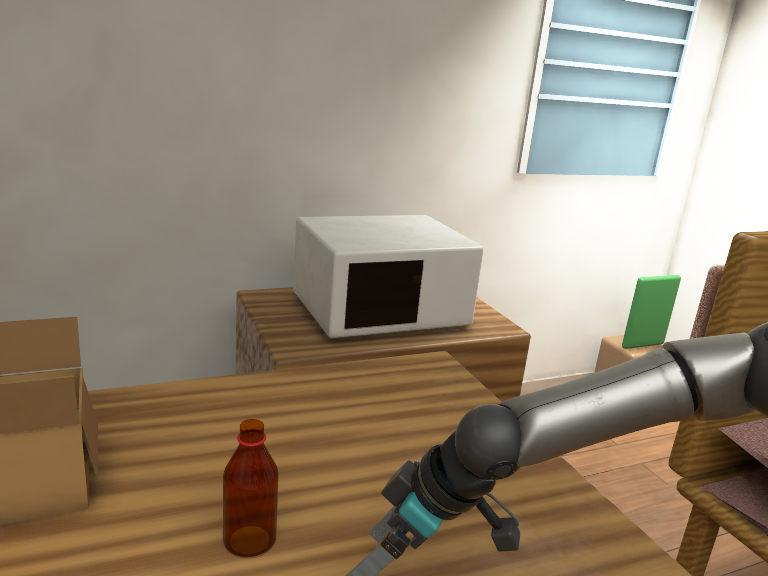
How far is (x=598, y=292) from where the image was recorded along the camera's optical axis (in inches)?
109.82

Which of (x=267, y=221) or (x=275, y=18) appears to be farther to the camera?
(x=267, y=221)

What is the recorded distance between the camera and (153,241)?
1960 mm

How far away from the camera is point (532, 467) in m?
1.00

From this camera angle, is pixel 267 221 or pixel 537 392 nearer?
pixel 537 392

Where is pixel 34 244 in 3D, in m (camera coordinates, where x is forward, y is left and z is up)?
(1.831, 1.011, 0.126)

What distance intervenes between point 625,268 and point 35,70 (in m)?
2.34

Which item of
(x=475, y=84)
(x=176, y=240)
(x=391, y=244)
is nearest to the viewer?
(x=391, y=244)

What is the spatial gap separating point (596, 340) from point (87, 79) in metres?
2.27

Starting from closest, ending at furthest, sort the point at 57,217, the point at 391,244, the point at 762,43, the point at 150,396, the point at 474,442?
the point at 474,442, the point at 150,396, the point at 391,244, the point at 57,217, the point at 762,43

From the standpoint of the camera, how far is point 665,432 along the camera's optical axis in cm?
264.6

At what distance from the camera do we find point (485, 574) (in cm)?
78.1

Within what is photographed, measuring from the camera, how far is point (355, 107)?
2063 mm

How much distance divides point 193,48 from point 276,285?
2.584 feet

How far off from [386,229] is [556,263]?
1078 millimetres

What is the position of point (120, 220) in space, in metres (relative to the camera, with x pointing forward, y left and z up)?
(1.900, 0.791, 0.203)

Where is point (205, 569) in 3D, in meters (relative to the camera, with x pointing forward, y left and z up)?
(0.749, 0.211, -0.333)

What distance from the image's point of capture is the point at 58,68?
170.3 cm

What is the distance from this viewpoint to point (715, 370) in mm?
548

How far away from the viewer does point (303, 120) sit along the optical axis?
2.01 metres

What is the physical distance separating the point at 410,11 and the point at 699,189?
153.2 cm

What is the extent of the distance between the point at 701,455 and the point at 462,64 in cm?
142.0
